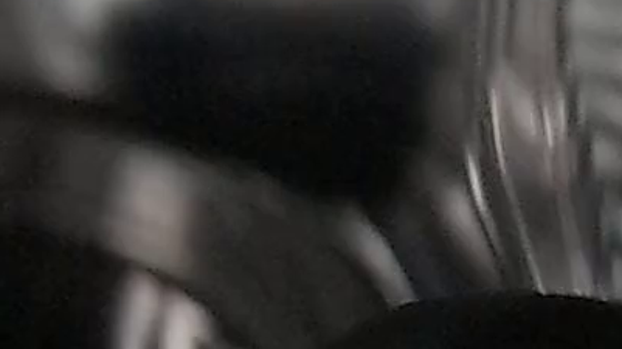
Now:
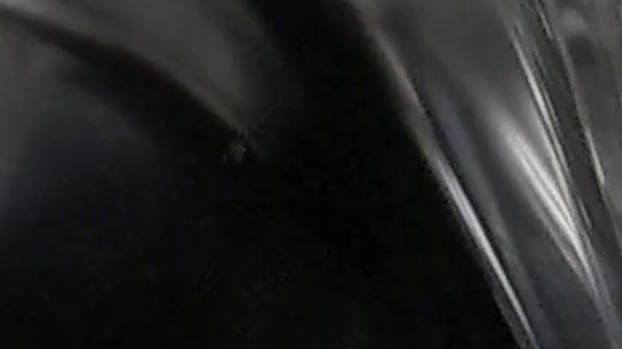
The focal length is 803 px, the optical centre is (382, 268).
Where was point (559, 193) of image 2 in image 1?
hidden
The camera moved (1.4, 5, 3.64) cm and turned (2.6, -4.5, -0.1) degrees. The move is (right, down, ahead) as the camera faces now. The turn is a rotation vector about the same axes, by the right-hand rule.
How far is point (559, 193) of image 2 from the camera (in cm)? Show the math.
In image 1: hidden, so can't triangulate
Depth by eye: about 19.8 cm
